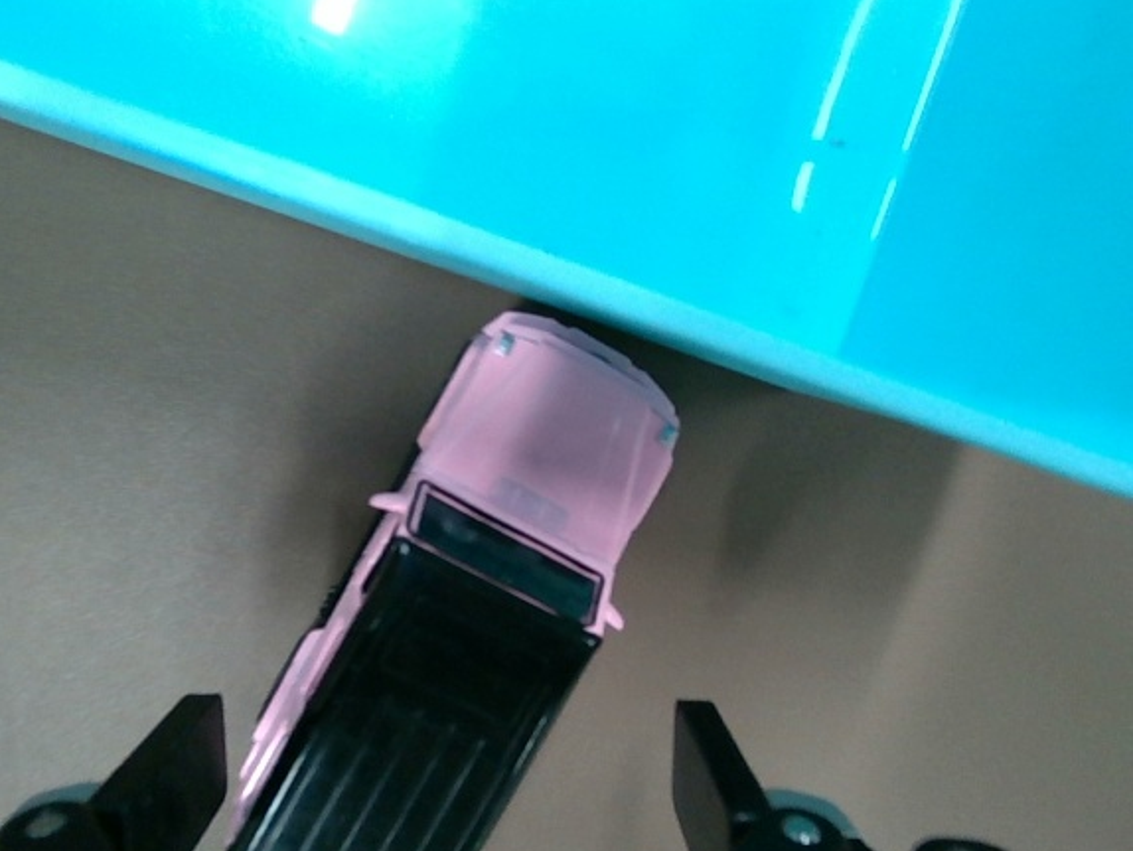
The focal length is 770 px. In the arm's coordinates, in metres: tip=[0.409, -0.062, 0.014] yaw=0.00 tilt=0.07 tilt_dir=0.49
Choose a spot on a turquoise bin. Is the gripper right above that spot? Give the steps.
Turquoise bin: pixel (956, 166)
Where the gripper would land: (456, 715)
Error right in the picture ~ 0.109 m
Error up in the picture ~ 0.117 m
Picture right, in the arm's axes = (cos(yaw), sin(yaw)) = (cos(0.00), sin(0.00)) = (1.000, 0.000)
Picture up, in the arm's axes = (-sin(yaw), cos(yaw)) = (0.000, 1.000)
Move = error right * picture right + error up * picture up = 0.109 * (1.000, 0.000) + 0.117 * (0.000, 1.000) = (0.109, 0.117) m
Goal = tip + move = (0.409, -0.062) + (0.109, 0.117) = (0.518, 0.055) m
Distance to move = sqrt(0.109**2 + 0.117**2) = 0.160 m
Lined up (within 0.02 m)? 0.160 >= 0.02, so no
